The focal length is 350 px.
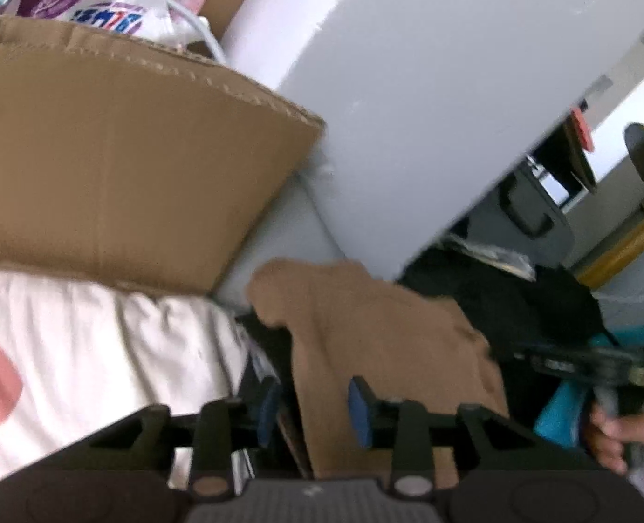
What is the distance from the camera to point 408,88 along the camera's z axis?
203mm

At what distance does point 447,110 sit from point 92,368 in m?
0.318

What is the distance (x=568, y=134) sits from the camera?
1.210 feet

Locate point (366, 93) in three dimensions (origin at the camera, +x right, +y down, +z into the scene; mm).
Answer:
(29, -111, 202)

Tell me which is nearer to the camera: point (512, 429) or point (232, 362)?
point (512, 429)

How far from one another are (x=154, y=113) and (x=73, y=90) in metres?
0.050

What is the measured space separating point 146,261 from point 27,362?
0.407 ft

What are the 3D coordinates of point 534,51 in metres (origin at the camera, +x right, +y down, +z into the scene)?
(0.159, -0.165, 0.183)

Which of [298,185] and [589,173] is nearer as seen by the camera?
[298,185]

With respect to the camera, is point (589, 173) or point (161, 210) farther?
point (589, 173)

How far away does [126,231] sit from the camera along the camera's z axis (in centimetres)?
20.8

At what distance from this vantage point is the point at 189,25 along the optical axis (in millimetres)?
181

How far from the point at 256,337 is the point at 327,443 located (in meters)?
0.083

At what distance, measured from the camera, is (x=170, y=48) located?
0.492 feet

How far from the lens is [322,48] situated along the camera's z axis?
173 mm

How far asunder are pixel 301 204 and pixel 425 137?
11.0 cm

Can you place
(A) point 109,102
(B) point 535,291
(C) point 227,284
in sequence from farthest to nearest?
1. (B) point 535,291
2. (C) point 227,284
3. (A) point 109,102

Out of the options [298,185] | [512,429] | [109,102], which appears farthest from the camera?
[298,185]

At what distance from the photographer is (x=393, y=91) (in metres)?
0.203

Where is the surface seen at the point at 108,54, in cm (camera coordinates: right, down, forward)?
(-10.1, -10.5, 11.8)

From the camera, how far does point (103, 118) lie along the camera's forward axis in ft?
0.466

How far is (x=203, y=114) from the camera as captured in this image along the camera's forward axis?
0.157 metres

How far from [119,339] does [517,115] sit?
0.358 m
